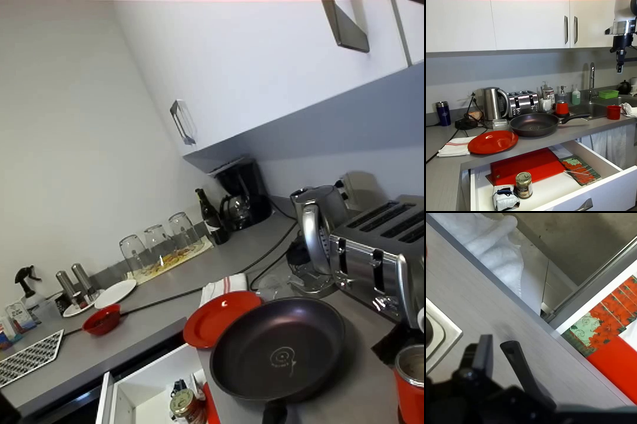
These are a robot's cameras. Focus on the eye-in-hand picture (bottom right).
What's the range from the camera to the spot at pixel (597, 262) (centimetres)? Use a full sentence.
The camera sees the spot at pixel (597, 262) at a depth of 139.5 cm.
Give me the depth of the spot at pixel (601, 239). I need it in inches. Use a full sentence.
The spot at pixel (601, 239) is at a depth of 53.0 in.
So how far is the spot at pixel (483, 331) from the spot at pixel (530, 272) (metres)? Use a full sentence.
The distance of the spot at pixel (483, 331) from the spot at pixel (530, 272) is about 0.418 m.
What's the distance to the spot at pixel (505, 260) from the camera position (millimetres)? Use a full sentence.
In camera coordinates, the spot at pixel (505, 260) has a depth of 705 mm.
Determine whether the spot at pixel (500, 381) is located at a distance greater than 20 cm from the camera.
Yes.
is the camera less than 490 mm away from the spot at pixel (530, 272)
No.
